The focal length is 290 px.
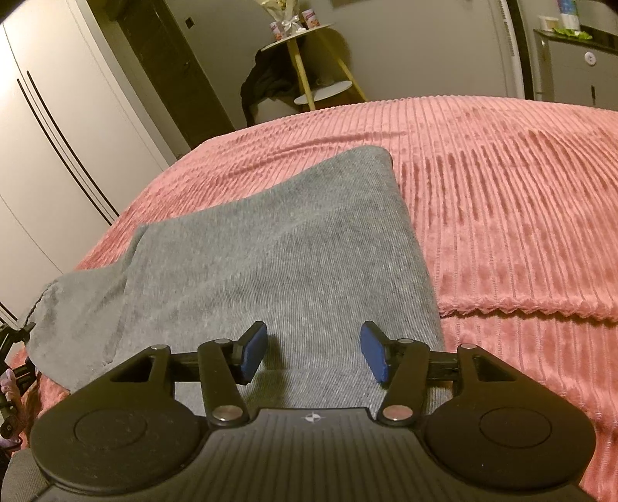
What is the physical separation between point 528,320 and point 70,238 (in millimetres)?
1636

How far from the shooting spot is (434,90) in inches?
57.20

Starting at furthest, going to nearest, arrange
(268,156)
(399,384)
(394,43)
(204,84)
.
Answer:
(204,84) → (394,43) → (268,156) → (399,384)

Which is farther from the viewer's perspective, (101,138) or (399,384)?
(101,138)

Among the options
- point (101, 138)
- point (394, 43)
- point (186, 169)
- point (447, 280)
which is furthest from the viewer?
point (394, 43)

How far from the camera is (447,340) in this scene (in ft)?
0.481

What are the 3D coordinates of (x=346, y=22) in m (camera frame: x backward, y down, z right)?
(-1.343, -1.516, 0.212)

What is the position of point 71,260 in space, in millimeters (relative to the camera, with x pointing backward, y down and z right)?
(-1066, 4, -1228)

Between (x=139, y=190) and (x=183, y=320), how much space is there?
1.497 metres

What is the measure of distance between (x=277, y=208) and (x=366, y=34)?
181.8 centimetres

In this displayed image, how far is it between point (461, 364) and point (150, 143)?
174.2cm

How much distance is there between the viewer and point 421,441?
4.8 cm

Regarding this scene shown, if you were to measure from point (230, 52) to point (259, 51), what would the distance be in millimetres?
432

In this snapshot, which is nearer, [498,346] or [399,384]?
[399,384]

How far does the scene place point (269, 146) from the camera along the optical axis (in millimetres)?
484

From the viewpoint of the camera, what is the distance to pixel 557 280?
0.426ft

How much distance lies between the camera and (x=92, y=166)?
108.3 cm

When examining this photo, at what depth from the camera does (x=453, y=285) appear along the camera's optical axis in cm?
16.6

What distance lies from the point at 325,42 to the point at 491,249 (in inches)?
73.50

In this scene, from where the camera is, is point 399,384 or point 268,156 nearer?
point 399,384

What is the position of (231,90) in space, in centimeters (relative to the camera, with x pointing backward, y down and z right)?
(-221.6, -155.0, -74.8)

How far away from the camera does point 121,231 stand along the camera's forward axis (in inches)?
21.02

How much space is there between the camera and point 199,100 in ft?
7.433
